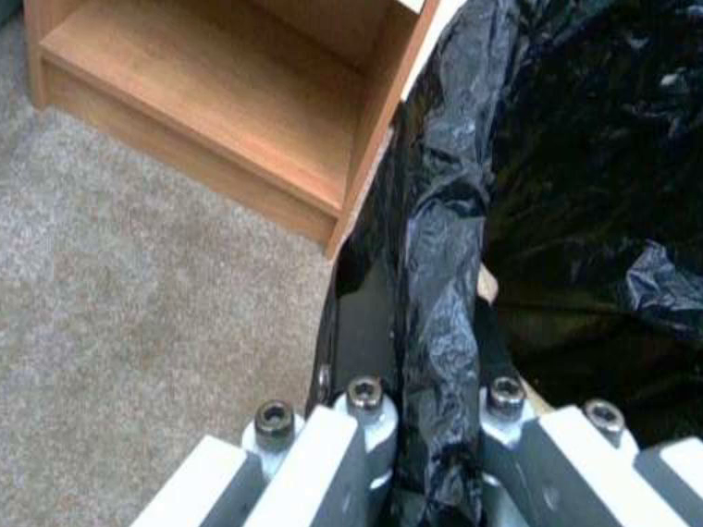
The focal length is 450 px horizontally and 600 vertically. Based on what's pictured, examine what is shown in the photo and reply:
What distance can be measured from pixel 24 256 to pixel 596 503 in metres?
0.527

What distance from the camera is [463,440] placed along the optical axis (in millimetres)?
84

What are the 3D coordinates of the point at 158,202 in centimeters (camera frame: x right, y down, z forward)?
(-23.2, -5.5, 55.4)

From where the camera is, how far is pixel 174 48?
603 mm

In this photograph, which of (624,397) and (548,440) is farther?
(624,397)

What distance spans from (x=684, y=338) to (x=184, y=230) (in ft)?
1.629

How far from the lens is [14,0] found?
56.7 centimetres

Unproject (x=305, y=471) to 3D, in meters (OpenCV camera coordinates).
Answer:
(-0.008, 0.026, 0.074)

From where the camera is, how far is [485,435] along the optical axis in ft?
0.289

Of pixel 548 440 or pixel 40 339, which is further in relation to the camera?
pixel 40 339

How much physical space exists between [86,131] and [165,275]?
0.183m

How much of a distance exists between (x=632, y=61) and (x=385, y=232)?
121 mm

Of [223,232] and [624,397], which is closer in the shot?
[624,397]

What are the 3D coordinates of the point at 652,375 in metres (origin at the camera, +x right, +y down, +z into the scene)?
(0.152, 0.042, 0.221)

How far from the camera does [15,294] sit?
42.8 centimetres

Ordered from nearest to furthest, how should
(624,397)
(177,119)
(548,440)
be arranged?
(548,440)
(624,397)
(177,119)

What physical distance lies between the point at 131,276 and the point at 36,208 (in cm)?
10.9

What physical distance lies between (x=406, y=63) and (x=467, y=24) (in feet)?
1.216

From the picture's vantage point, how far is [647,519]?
0.060m

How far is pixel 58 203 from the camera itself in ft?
1.627

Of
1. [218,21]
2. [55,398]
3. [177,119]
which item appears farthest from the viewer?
[218,21]

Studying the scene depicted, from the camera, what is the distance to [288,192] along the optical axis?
1.944 ft

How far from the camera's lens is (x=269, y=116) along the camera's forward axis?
61.5 centimetres
